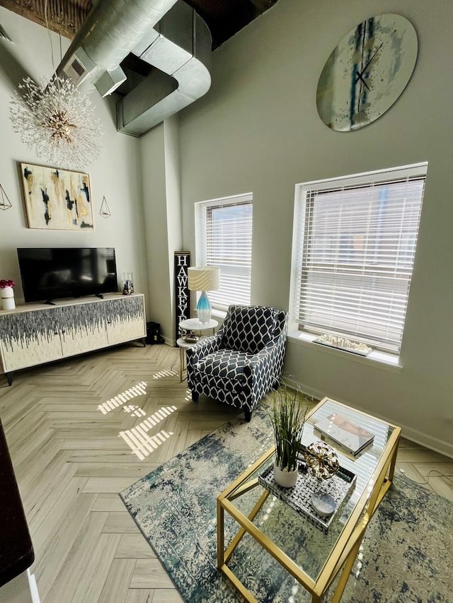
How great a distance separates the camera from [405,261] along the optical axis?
2.08m

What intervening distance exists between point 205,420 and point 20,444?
143cm

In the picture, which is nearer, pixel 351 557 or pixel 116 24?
pixel 351 557

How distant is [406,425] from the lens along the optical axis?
212cm

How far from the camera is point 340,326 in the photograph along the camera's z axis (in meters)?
2.56

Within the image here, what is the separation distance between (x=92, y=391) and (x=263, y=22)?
4101 millimetres

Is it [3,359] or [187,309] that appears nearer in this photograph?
[3,359]

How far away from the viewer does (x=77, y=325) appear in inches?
128

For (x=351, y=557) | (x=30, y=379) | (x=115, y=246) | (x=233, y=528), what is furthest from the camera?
(x=115, y=246)

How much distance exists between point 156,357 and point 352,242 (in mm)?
2784

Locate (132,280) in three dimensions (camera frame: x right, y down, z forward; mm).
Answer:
(-1438, -323, 3988)

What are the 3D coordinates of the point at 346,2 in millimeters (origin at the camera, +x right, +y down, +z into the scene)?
(936, -2336, 2045)

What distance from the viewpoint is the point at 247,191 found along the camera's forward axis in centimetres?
295

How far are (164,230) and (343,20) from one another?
9.12ft

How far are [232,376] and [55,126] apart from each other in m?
2.75

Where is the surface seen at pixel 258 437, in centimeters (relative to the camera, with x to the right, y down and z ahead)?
(26, 109, 210)

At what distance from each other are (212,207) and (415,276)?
101 inches

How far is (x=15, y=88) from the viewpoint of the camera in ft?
9.46

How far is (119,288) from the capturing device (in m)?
3.98

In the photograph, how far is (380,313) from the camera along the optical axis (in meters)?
2.27

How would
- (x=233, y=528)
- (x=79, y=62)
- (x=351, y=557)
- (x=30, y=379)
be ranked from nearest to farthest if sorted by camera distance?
(x=351, y=557), (x=233, y=528), (x=79, y=62), (x=30, y=379)

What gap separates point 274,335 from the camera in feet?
8.76
